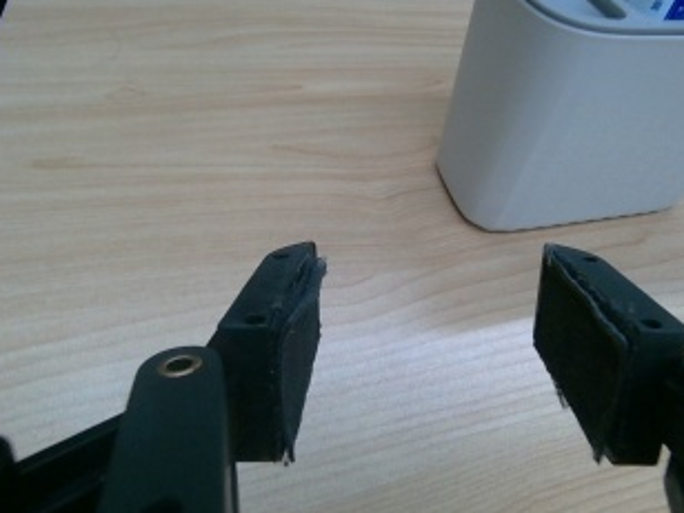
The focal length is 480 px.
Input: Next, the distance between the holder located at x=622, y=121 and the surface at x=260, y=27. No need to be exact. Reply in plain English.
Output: The distance separating the holder located at x=622, y=121 and the surface at x=260, y=27 is roughly 26 cm.
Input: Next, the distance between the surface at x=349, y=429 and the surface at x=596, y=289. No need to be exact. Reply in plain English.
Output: The distance separating the surface at x=349, y=429 and the surface at x=596, y=289 is roughly 12 cm.
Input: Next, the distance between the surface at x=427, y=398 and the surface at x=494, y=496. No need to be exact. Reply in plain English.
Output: The distance separating the surface at x=427, y=398 and the surface at x=494, y=496 is roughly 4 cm.
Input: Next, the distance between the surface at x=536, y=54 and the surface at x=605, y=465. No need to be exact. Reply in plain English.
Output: The distance separating the surface at x=536, y=54 and the surface at x=605, y=465 is roughly 16 cm.
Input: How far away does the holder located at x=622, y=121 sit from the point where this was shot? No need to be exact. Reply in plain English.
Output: The camera is separated from the holder located at x=622, y=121 by 19 cm.
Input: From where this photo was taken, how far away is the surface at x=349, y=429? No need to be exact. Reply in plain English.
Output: From the look of it, the surface at x=349, y=429 is 18 cm from the camera.
